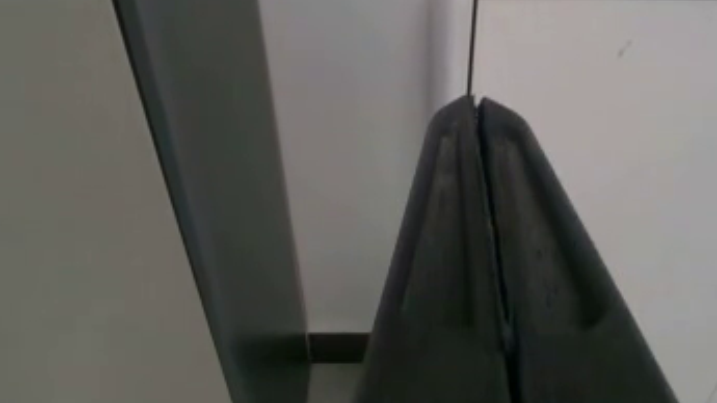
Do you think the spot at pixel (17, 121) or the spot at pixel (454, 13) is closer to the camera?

The spot at pixel (454, 13)

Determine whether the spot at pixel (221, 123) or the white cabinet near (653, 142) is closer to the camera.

The white cabinet near (653, 142)

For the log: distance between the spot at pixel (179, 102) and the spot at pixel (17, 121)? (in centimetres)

About 6.6 cm

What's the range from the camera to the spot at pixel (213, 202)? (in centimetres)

About 36.9 cm

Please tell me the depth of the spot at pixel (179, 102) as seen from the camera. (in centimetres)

About 31.1 cm

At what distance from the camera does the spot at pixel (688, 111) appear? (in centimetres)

About 28.0 cm

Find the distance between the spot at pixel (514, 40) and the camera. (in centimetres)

About 25.9 cm

